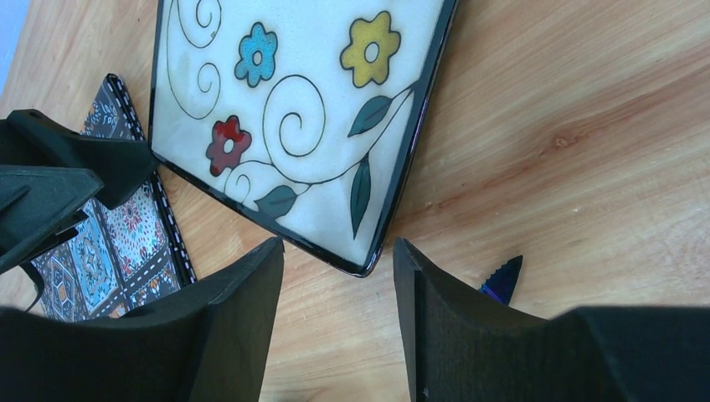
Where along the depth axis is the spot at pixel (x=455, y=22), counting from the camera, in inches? 6.0 in
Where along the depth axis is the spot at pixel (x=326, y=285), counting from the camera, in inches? 8.1 in
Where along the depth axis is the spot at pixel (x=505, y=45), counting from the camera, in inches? 5.6 in
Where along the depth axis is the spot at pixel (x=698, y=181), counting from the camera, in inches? 4.4 in
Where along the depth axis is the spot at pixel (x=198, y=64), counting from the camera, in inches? 9.5 in
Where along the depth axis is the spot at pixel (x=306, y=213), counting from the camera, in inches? 7.5 in
